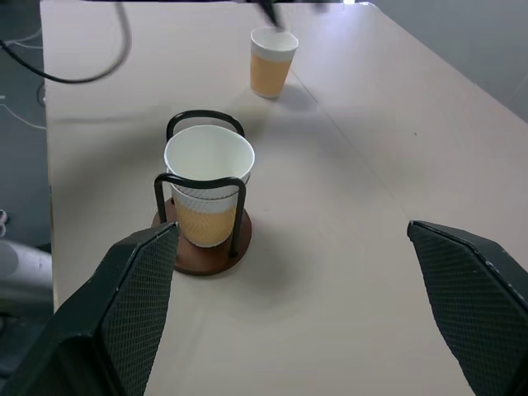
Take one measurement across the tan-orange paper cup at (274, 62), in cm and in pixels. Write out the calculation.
Actual size: about 5.9 cm
Edges: (251, 62), (291, 63)
Size in pixels = sqrt((291 - 251)^2 + (63 - 62)^2) = 40 px
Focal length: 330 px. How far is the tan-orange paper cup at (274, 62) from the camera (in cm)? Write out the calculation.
Depth = focal length * actual size / size in pixels = 330 * 5.9 / 40 = 48.7 cm
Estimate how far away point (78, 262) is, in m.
0.305
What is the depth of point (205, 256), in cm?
31.5
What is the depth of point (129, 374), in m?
0.066
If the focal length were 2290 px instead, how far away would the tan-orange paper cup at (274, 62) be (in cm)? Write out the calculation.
Depth = focal length * actual size / size in pixels = 2290 * 5.9 / 40 = 337.8 cm
